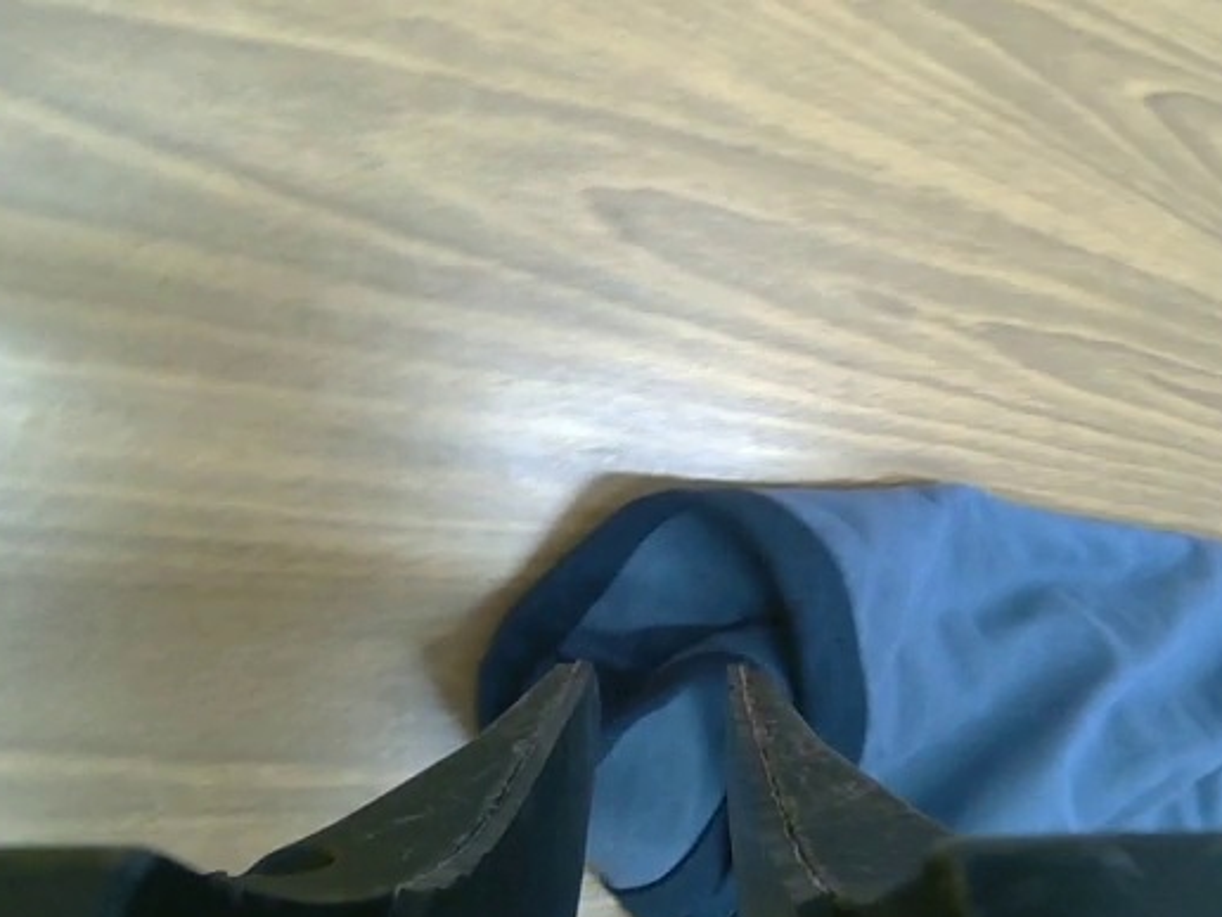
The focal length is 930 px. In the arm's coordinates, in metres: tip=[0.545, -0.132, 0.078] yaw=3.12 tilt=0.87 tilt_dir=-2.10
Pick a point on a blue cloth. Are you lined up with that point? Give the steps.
Blue cloth: at (1028, 669)
Where the gripper would land if lowered straight down: (543, 627)
Gap right in the picture ~ 0.141 m
Gap up in the picture ~ -0.027 m
Picture right, in the arm's axes = (cos(yaw), sin(yaw)) = (cos(3.12), sin(3.12)) = (-1.000, 0.022)
Picture up, in the arm's axes = (-sin(yaw), cos(yaw)) = (-0.022, -1.000)
Move = gap right * picture right + gap up * picture up = 0.141 * (-1.000, 0.022) + (-0.027) * (-0.022, -1.000) = (-0.140, 0.030) m
Target = tip + move = (0.545, -0.132) + (-0.140, 0.030) = (0.405, -0.102) m
Length of the move = sqrt((-0.140)**2 + 0.030**2) = 0.143 m
Lined up (within 0.02 m)? 0.143 >= 0.02, so no
